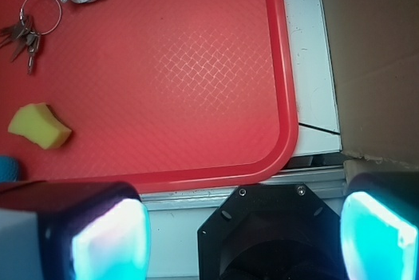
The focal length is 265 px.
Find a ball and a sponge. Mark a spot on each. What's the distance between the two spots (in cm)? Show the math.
Ball: at (5, 167), depth ≈ 29.6 cm
Sponge: at (39, 125), depth ≈ 28.3 cm
Difference across the image ≈ 8.0 cm
Depth difference = 29.6 − 28.3 = 1.3 cm
Straight-line distance = √(difference across the image² + depth difference²) = √(8.0² + 1.3²) = 8.1 cm
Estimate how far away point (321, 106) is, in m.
0.308
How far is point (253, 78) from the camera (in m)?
0.314
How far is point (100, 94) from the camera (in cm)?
31.5
